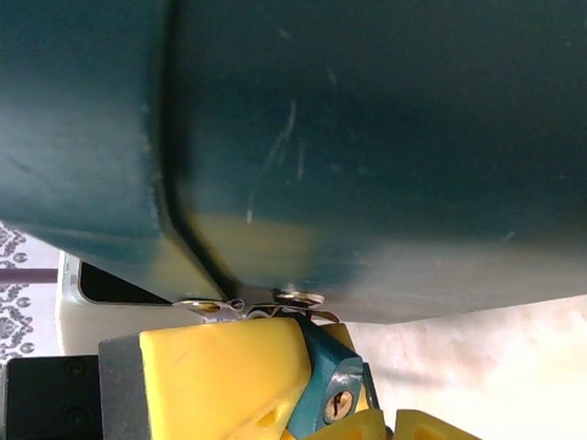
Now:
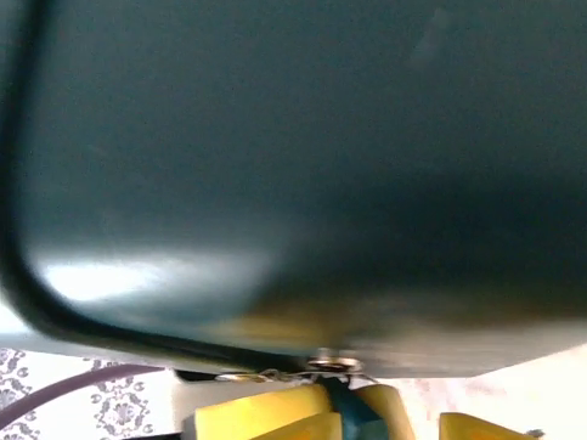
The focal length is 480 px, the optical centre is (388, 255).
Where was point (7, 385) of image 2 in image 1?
out of view
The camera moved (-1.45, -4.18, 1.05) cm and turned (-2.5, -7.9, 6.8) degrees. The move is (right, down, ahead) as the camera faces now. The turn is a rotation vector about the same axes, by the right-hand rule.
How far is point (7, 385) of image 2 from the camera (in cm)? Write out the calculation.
In image 1: out of view, so can't triangulate
Depth by eye ≈ 62.7 cm
